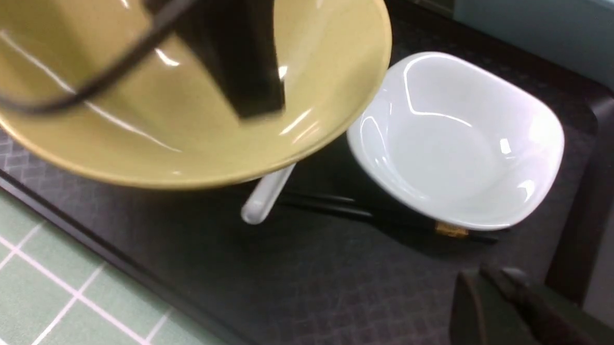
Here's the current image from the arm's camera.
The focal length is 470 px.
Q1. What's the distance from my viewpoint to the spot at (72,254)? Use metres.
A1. Close to 0.275 m.

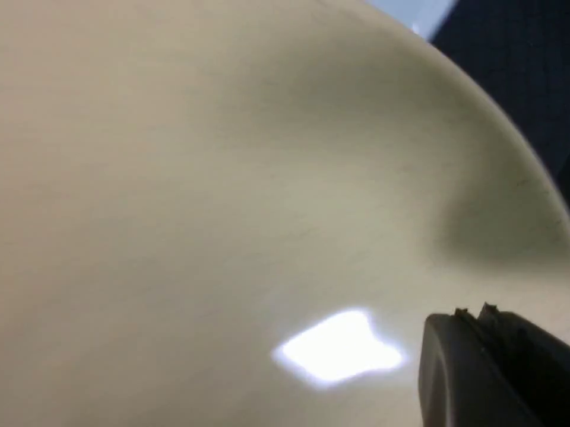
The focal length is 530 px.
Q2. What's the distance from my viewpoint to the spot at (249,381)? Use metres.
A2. Close to 0.190 m.

